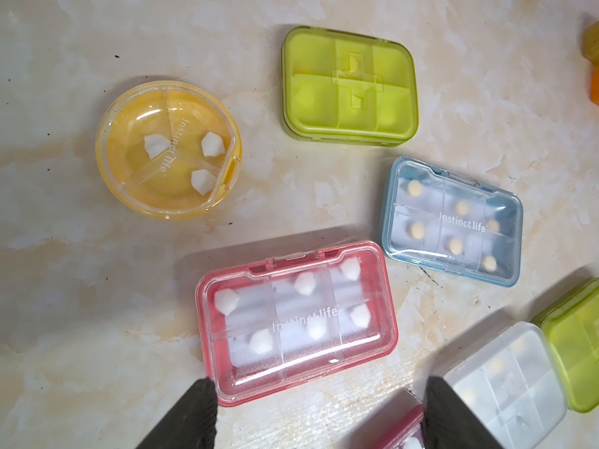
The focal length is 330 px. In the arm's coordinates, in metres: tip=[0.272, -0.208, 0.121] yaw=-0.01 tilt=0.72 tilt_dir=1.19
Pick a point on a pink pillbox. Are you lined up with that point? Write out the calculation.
Pink pillbox: pixel (295, 321)
Where the gripper would land if lowered straight down: (264, 348)
Gap right in the image ≈ 0.017 m
Gap up in the image ≈ 0.013 m
Image right, in the arm's axes = (cos(yaw), sin(yaw)) = (cos(-0.01), sin(-0.01)) = (1.000, -0.010)
Image up, in the arm's axes = (-sin(yaw), cos(yaw)) = (0.010, 1.000)
Move = gap right × image right + gap up × image up = 0.017 × (1.000, -0.010) + 0.013 × (0.010, 1.000) = (0.017, 0.013) m
Goal = tip + move = (0.272, -0.208) + (0.017, 0.013) = (0.289, -0.195) m
Distance to move = √(0.017² + 0.013²) = 0.021 m
Lined up (within 0.02 m)? 0.021 ≥ 0.02, so no
